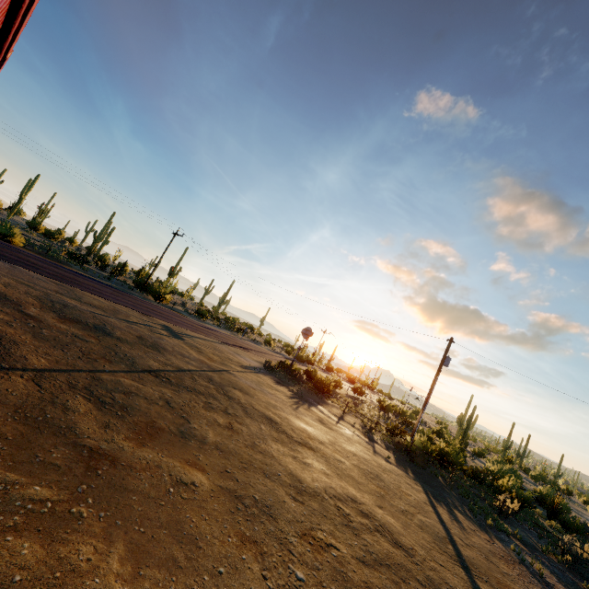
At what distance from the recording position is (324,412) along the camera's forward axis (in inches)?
732

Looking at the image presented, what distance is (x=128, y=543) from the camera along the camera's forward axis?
3.77 meters

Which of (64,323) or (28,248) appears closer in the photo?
(64,323)

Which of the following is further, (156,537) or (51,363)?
(51,363)

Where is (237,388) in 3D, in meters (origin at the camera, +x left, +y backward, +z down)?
(2.55, -13.29, 4.26)

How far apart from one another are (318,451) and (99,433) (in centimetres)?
750

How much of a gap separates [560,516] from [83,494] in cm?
3004

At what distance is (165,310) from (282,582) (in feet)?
85.8

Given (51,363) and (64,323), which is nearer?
(51,363)

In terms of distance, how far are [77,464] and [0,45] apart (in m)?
5.56

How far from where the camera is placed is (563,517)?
20.5m

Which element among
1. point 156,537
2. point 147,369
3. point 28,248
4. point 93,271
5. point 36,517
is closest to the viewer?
point 36,517

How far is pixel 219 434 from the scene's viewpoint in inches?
317

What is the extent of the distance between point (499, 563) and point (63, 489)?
12.2m

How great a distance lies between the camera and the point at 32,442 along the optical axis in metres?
4.62

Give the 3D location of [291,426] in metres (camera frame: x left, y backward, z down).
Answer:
(0.13, -11.84, 5.31)

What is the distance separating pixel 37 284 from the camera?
43.1ft

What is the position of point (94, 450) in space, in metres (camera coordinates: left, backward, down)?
(3.45, -5.07, 2.69)

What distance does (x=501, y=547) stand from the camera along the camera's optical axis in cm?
1066

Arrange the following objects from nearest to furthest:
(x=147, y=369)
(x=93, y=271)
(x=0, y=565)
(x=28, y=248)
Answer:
(x=0, y=565) → (x=147, y=369) → (x=28, y=248) → (x=93, y=271)

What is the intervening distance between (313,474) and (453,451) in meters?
16.2

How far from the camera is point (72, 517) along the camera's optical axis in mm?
3723

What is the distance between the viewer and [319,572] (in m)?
4.91
